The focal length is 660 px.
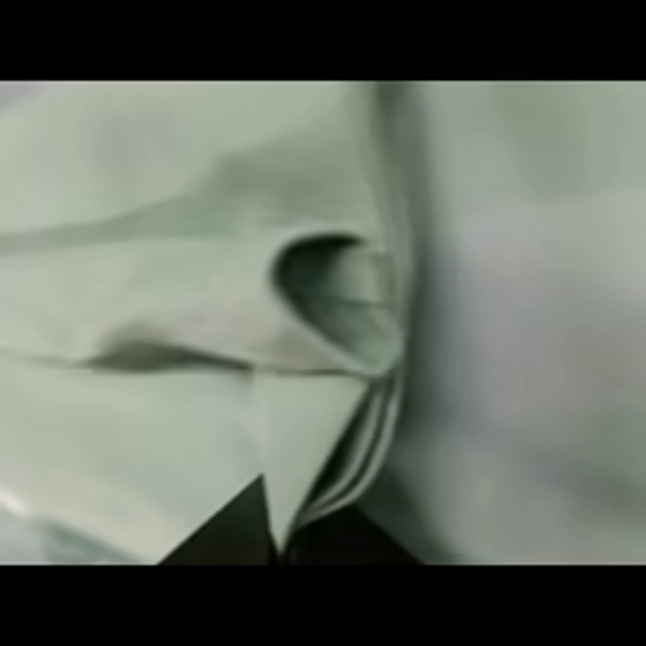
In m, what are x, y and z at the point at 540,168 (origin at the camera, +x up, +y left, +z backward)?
(0.034, -0.047, -0.119)

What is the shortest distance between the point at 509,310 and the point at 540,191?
0.025m

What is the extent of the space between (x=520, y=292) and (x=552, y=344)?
0.012 m

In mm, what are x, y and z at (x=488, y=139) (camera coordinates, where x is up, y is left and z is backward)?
(41, -39, -123)

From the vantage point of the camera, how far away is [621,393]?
0.128 m

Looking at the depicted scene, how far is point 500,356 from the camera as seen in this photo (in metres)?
0.141

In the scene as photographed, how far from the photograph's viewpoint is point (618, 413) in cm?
13.0

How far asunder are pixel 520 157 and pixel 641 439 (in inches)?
2.35

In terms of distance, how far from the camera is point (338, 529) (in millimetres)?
145

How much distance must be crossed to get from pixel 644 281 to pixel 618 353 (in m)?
0.015

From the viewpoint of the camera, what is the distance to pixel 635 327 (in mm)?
121

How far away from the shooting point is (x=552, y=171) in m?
0.118

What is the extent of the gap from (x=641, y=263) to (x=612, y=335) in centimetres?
1.5

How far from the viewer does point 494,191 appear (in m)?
0.126

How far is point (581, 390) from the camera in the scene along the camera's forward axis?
13.3 cm

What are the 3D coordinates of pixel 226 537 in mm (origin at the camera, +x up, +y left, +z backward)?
(-38, 12, -141)

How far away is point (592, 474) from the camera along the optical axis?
139mm

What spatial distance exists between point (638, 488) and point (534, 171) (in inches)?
2.65
